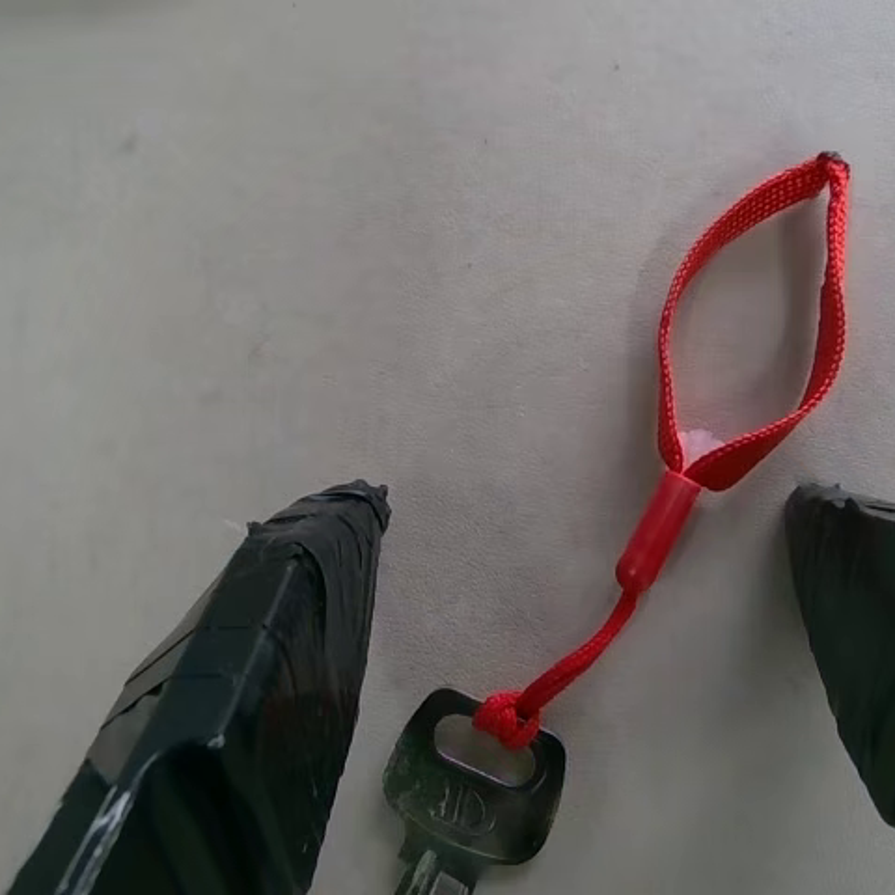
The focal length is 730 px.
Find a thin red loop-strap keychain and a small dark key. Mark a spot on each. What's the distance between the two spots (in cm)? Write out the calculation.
Thin red loop-strap keychain: pixel (509, 713), depth ≈ 9.9 cm
Small dark key: pixel (468, 821), depth ≈ 9.5 cm
Offset across the image ≈ 1.4 cm
Depth offset = 9.9 − 9.5 = 0.4 cm
Distance = √(offset across the image² + depth offset²) = √(1.4² + 0.4²) = 1.5 cm
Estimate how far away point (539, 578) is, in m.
0.105
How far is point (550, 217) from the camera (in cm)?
11.8
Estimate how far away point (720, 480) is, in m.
0.099
